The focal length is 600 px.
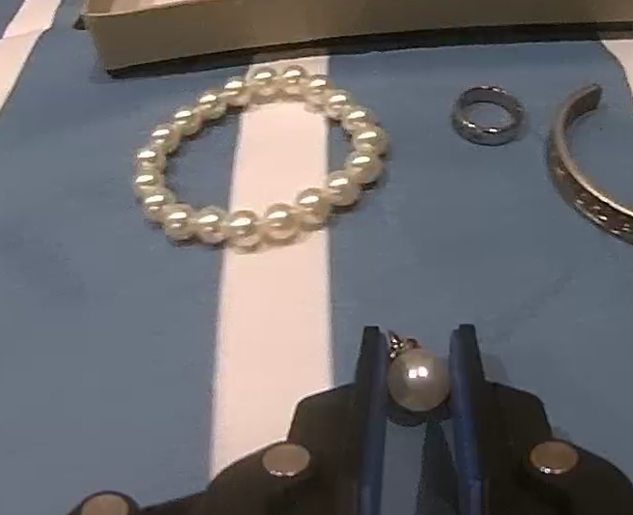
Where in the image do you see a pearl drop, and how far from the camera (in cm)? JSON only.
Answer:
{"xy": [417, 380], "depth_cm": 12.1}

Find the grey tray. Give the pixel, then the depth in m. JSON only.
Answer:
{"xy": [442, 11], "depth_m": 0.189}

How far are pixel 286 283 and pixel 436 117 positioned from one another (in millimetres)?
73

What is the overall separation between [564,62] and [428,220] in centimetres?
8.7

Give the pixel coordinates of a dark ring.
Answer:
[490, 114]

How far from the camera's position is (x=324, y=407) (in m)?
0.101

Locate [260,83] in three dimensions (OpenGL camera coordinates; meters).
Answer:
(-0.019, 0.056, -0.187)

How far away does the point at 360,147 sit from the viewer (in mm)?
168

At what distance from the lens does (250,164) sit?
0.176m

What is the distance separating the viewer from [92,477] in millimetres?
128

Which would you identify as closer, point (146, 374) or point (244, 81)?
point (146, 374)

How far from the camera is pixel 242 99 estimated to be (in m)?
0.188

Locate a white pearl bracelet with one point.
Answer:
(260, 170)

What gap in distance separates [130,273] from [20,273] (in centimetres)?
3.8

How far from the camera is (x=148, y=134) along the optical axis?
0.189 metres

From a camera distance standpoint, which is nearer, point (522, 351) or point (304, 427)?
point (304, 427)

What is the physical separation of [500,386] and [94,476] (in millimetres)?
95

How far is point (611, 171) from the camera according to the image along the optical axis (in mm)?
160

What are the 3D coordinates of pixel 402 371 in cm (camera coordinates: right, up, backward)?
(1.8, -2.4, -12.2)

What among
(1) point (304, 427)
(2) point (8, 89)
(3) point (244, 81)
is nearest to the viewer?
(1) point (304, 427)

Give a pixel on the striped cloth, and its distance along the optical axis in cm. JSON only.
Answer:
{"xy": [36, 325], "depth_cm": 15.3}

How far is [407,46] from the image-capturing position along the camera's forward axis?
0.657 feet
